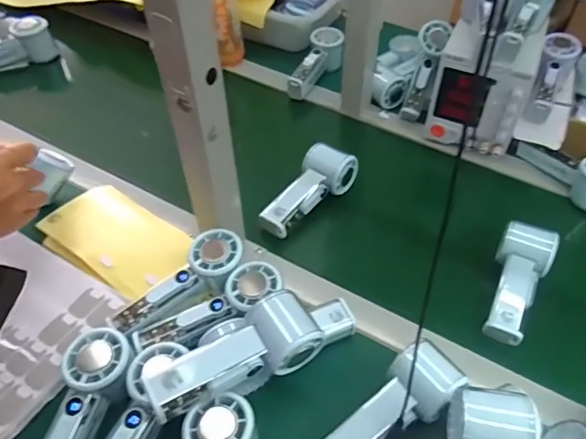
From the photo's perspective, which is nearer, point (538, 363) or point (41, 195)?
point (41, 195)

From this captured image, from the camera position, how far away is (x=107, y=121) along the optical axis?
1.067 metres

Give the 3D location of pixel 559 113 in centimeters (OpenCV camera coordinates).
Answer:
(40.3, -16.1, 69.3)

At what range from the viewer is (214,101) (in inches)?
17.70

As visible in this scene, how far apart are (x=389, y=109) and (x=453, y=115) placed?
0.463 ft

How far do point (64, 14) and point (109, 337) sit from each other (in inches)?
27.90

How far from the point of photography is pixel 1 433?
1.527 ft

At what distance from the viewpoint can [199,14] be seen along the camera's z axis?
0.386 m

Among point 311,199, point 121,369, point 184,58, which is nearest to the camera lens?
point 184,58

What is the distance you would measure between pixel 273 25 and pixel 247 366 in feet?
2.154

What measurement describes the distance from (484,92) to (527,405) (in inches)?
17.36

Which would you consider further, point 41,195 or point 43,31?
point 43,31

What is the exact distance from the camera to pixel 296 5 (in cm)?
92.4

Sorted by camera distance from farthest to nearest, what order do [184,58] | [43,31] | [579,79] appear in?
[43,31] → [579,79] → [184,58]

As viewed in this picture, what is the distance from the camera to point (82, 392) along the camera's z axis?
0.449m

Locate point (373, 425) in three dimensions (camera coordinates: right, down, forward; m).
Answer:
(0.073, 0.186, 0.432)

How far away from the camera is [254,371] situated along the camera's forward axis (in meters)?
0.432

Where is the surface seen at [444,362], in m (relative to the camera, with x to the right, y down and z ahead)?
(0.144, 0.136, 0.450)

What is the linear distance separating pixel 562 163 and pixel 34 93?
37.23 inches

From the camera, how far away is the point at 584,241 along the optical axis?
1.091m

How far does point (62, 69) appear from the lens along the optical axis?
0.968m

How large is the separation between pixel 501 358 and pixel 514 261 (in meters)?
0.762

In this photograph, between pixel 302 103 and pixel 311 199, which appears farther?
pixel 302 103
